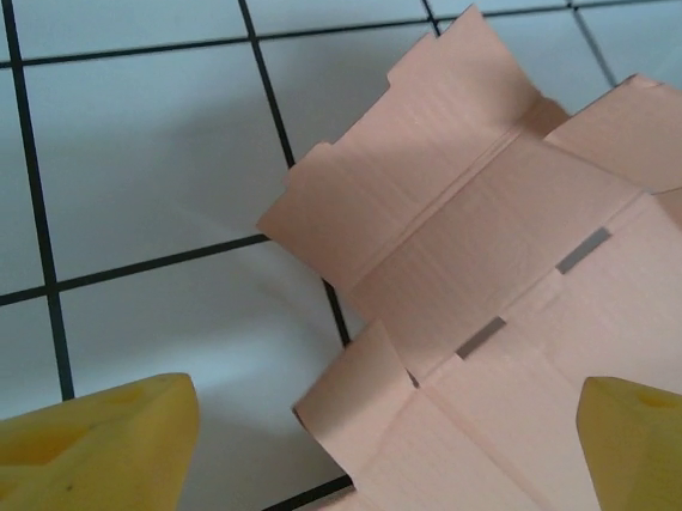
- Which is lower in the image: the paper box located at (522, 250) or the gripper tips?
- the gripper tips
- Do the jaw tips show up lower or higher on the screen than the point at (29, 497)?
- higher
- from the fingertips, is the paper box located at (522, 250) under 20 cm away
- yep
